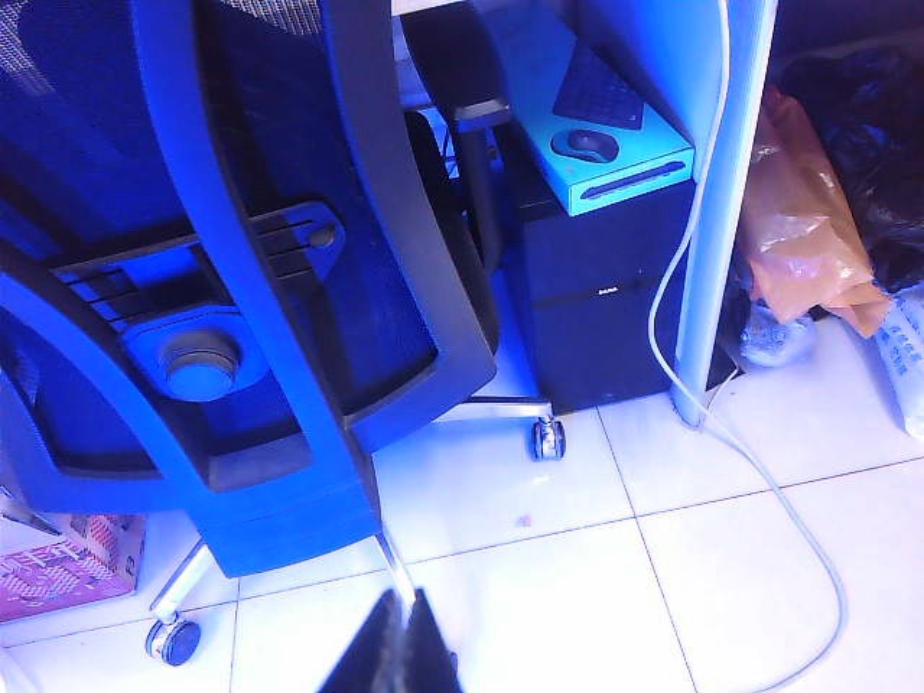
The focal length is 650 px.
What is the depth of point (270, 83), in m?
0.43
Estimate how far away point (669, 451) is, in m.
1.02
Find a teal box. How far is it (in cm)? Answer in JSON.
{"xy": [534, 42], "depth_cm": 95.4}
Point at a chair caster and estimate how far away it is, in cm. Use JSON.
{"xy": [171, 643], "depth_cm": 93.2}
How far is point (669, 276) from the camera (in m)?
0.84
